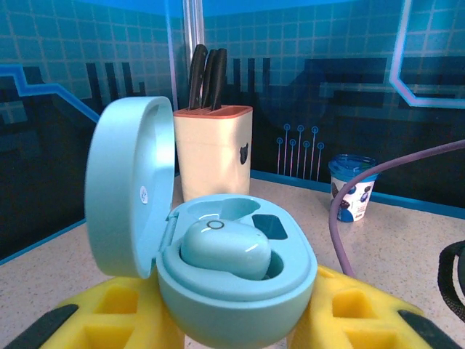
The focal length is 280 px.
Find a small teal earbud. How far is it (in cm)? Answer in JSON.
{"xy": [235, 247], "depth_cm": 6.1}
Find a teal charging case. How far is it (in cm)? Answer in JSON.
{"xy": [223, 309], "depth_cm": 5.3}
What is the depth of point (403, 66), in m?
0.572
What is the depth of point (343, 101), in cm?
65.2
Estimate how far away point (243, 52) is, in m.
0.734
